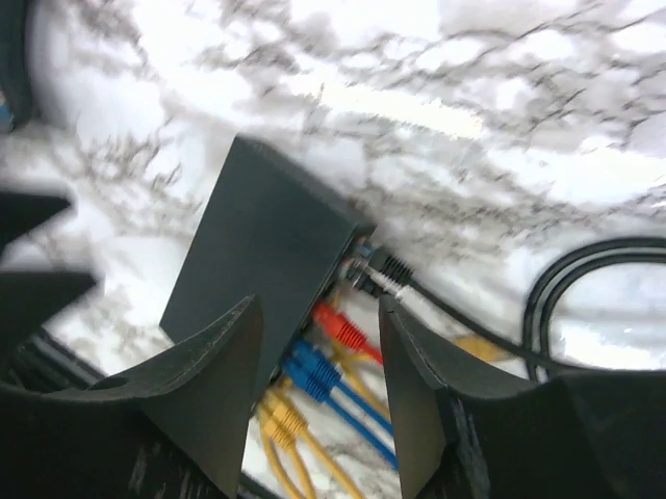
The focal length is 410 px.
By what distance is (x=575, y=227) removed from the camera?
20.2 centimetres

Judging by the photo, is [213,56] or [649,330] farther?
[213,56]

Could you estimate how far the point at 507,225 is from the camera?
0.215 m

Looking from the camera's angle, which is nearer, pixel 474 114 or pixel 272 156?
pixel 474 114

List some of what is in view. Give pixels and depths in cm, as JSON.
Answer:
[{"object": "switch", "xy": [261, 251], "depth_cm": 24.2}]

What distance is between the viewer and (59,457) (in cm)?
4.4

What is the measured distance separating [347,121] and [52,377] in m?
0.386

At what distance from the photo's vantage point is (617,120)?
0.615 ft

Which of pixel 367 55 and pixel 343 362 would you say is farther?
pixel 343 362

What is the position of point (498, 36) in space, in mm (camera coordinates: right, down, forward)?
(81, -107, 201)

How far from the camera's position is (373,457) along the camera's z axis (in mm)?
274

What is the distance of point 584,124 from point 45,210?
263mm

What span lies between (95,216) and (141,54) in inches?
5.53

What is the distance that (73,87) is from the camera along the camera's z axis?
33.0 centimetres

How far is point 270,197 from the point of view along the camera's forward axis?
0.236m

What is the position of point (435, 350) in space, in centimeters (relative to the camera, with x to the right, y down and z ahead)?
(2.3, 2.2, 9.2)

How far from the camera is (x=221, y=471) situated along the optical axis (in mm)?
92

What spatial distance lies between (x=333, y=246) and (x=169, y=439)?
157mm
